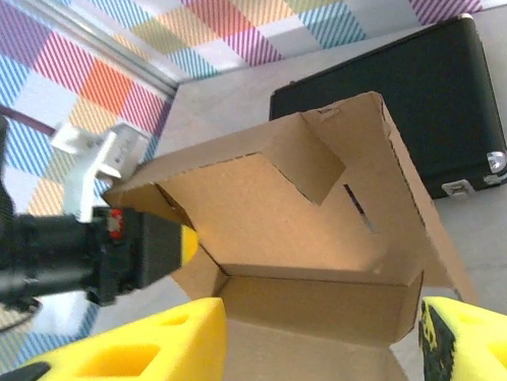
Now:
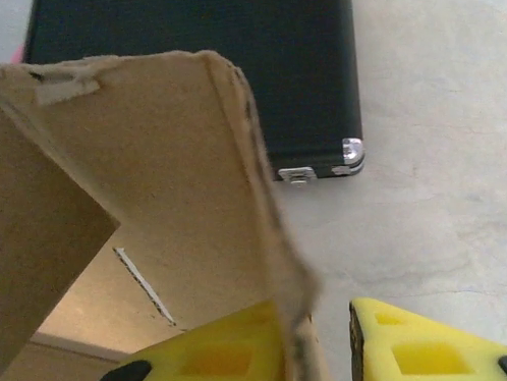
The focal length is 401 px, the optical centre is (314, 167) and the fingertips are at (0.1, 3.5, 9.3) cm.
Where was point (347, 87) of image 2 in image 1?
[486, 115]
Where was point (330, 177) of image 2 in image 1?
[486, 188]
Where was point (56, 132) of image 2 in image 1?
[325, 131]
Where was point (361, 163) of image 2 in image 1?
out of view
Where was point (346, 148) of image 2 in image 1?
[491, 160]
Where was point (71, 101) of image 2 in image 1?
[331, 117]
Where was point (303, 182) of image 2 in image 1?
[463, 194]
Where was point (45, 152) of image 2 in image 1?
[321, 140]
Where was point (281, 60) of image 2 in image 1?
[432, 108]
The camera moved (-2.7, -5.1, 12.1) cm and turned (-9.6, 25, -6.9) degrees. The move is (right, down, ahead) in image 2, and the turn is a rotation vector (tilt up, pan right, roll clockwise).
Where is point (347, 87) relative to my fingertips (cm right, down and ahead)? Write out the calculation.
In image 1: (486, 115)
Lens distortion: small
Without the rotation = (486, 115) rotated by (9.6, -25, 6.9) degrees = (312, 61)
Shift in x = 312 - 347 = -35 px
Pixels from centre = 312 - 314 = -2 px
Depth = (focal length · move right - pixels from centre · move ahead) / shift = (401 · (-2.7) - (-2) · 12.1) / (-35) = (-1082.7 - (-24.2)) / (-35) = -1058.5 / (-35) = 30.2 cm
Right of the camera = (x - centre x) · depth / focal length = (347 - 314) · 30.2 / 401 = 2.5 cm
Down from the camera = (y - centre y) · depth / focal length = (87 - 167) · 30.2 / 401 = -6.0 cm
From the fingertips = (right, down, depth) - fingertips = (2.5, -6.0, 30.2) - (0.1, 3.5, 9.3) = (2.4, -9.5, 20.9) cm
Would closing now pinch that exact spot? no
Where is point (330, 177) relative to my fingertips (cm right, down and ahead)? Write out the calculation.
In image 1: (486, 188)
Lens distortion: small
Without the rotation = (486, 188) rotated by (9.6, -25, 6.9) degrees = (302, 130)
Shift in y = 130 - 177 = -47 px
Pixels from centre = 130 - 167 = -37 px
Depth = (focal length · move down - pixels from centre · move ahead) / shift = (401 · (-5.1) - (-37) · 12.1) / (-47) = (-2045.1 - (-447.7)) / (-47) = -1597.4 / (-47) = 34.0 cm
Right of the camera = (x - centre x) · depth / focal length = (330 - 314) · 34.0 / 401 = 1.4 cm
Down from the camera = (y - centre y) · depth / focal length = (177 - 167) · 34.0 / 401 = 0.8 cm
From the fingertips = (right, down, depth) - fingertips = (1.4, 0.8, 34.0) - (0.1, 3.5, 9.3) = (1.3, -2.7, 24.7) cm
Would closing now pinch that exact spot? no
